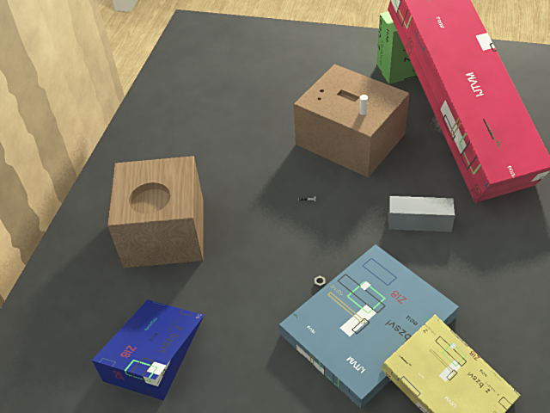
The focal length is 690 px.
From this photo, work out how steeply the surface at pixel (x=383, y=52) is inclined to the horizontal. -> approximately 90 degrees
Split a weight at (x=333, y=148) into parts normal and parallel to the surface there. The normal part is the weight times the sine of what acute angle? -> approximately 0 degrees
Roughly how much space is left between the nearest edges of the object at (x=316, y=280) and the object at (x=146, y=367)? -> approximately 10.4 cm
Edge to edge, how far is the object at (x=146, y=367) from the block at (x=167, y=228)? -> approximately 3.9 cm
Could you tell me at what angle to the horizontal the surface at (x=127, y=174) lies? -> approximately 0 degrees
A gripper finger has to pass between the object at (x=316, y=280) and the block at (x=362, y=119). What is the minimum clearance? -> approximately 13.7 cm
